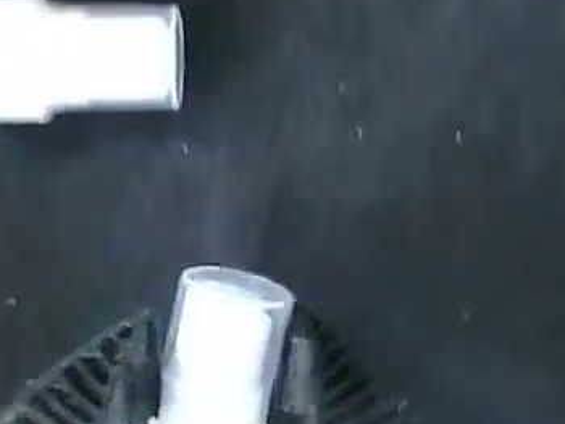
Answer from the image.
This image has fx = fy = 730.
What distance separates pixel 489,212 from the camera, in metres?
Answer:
It's 0.144 m away.
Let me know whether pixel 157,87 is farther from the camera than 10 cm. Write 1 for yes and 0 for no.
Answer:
1
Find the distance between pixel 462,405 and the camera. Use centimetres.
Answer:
That's 14.9 cm.
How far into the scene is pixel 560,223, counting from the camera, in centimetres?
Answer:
Roughly 14.3 cm.
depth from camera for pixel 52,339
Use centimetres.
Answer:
Looks like 15.1 cm.
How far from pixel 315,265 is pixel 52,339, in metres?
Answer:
It comes to 0.058 m.
